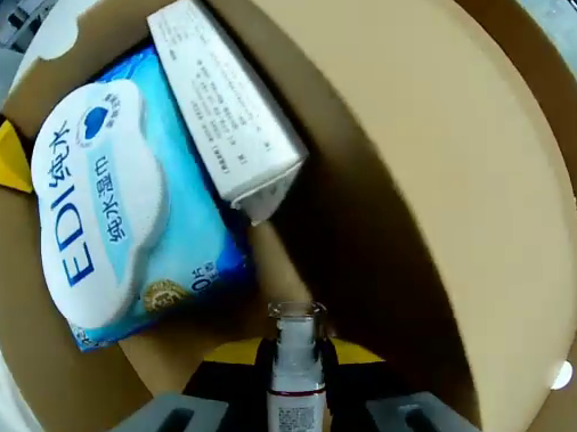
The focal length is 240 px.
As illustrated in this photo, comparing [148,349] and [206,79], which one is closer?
[206,79]

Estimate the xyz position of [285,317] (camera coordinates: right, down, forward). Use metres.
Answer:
(-0.001, 0.046, 0.103)

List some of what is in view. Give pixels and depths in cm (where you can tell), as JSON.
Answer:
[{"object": "wipes pack", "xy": [126, 198], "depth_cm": 6.5}, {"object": "box floor", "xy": [270, 277], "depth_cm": 12.3}, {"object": "small clear-capped pump bottle", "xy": [295, 392]}]

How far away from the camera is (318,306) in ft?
0.37

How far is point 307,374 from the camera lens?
91 millimetres

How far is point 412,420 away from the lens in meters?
0.04

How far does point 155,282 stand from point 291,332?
63mm

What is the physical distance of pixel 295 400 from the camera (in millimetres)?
83

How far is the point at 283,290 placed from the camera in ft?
0.40

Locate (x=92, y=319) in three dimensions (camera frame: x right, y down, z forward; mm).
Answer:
(-71, 36, 59)

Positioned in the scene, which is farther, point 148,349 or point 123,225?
point 148,349

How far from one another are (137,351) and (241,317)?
0.08 metres

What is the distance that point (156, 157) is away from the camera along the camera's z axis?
7.0 cm

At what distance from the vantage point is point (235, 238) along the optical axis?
0.08m

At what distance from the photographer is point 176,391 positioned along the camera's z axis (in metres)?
0.11

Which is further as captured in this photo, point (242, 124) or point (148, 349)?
point (148, 349)

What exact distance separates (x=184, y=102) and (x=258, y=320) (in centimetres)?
10.9

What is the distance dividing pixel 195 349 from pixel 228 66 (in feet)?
0.46
